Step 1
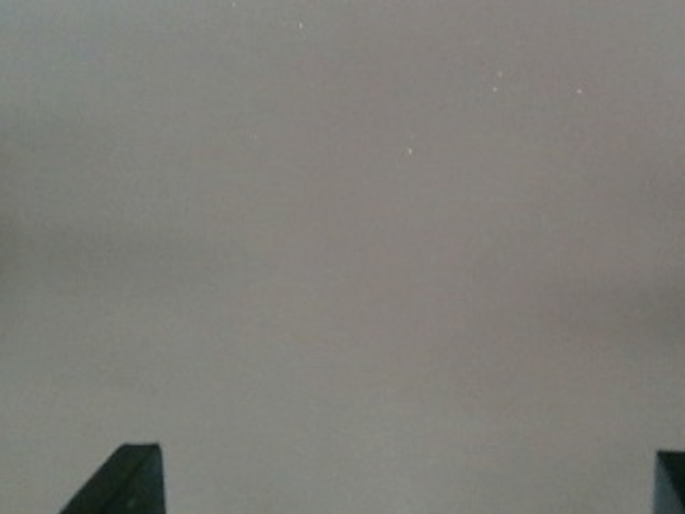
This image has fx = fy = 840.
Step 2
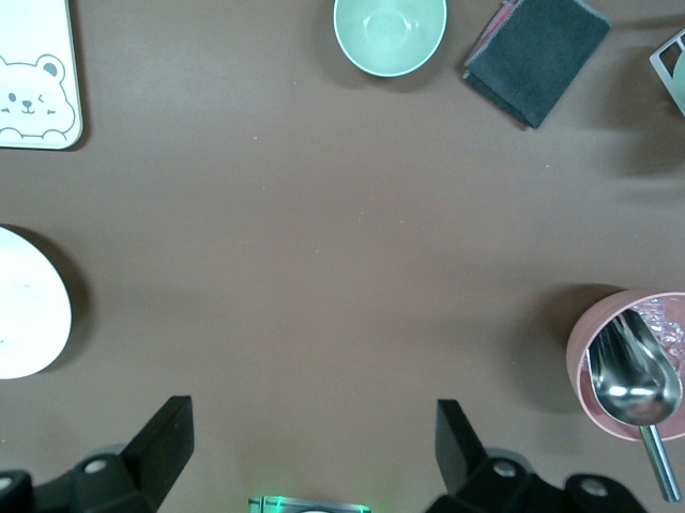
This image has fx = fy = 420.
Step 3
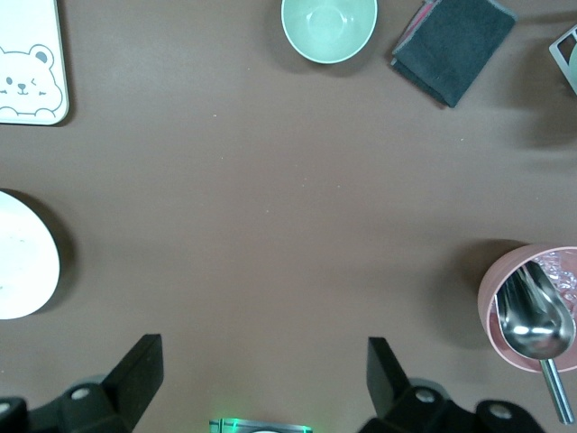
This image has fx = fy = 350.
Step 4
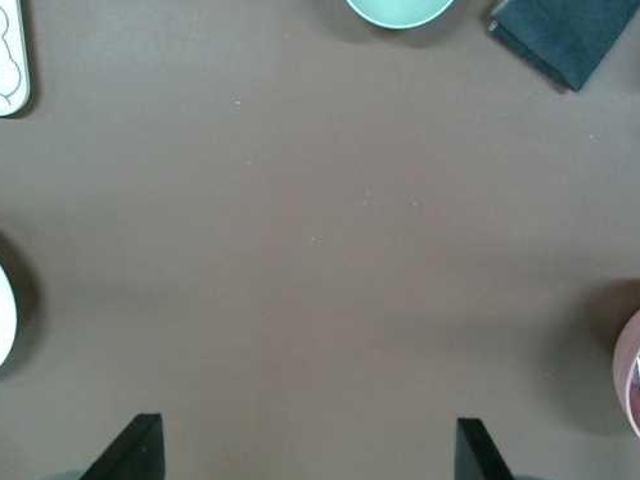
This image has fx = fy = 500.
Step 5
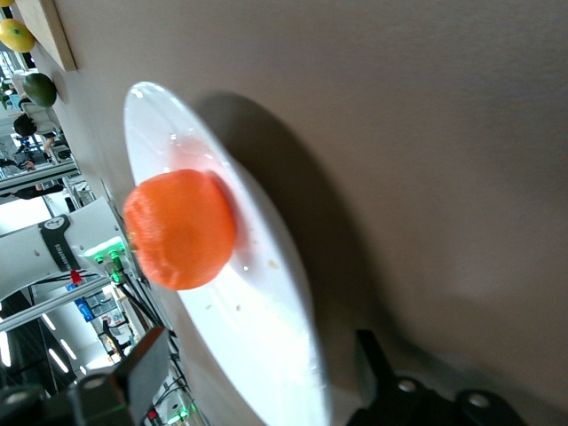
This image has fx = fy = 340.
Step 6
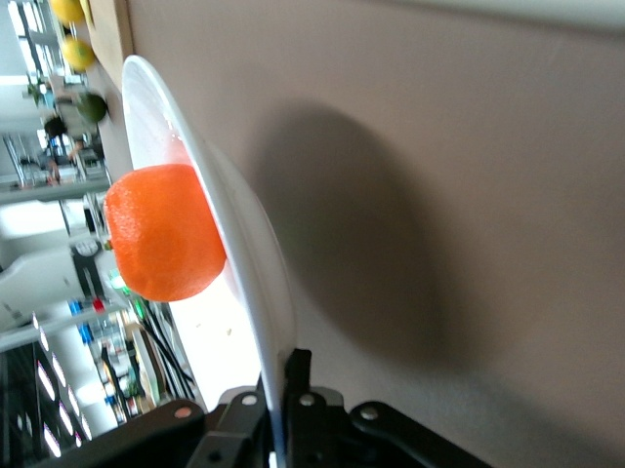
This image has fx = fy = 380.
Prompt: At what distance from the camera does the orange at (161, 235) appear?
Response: 174 millimeters

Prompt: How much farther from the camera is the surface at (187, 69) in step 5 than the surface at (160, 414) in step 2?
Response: 61 millimeters

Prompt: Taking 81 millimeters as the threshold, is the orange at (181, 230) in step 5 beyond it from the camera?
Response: yes

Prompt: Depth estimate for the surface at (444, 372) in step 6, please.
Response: 155 millimeters

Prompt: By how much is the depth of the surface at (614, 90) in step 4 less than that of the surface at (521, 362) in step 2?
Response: 94 millimeters

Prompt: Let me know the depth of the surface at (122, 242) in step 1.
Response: 604 millimeters

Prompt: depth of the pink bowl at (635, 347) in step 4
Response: 465 millimeters

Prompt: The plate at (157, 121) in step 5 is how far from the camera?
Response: 192 millimeters

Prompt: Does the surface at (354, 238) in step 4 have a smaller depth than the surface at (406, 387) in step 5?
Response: no

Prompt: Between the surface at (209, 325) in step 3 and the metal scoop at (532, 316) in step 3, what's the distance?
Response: 506 millimeters

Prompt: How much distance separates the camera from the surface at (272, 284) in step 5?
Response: 199 millimeters

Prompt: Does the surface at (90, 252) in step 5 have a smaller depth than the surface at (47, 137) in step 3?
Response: no

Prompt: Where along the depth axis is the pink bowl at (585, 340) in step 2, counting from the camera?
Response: 482 millimeters

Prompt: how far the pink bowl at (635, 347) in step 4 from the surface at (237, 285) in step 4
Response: 418 millimeters

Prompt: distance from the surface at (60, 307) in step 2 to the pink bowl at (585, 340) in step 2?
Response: 676 millimeters

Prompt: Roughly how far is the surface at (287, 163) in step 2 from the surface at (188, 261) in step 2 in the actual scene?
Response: 190 millimeters

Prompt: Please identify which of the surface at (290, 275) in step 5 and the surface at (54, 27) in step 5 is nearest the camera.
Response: the surface at (290, 275) in step 5

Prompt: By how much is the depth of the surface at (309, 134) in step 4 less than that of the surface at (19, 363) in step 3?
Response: 111 millimeters

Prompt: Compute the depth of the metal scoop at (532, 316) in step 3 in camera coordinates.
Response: 508 millimeters

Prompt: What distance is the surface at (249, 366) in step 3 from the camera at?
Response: 620 millimeters

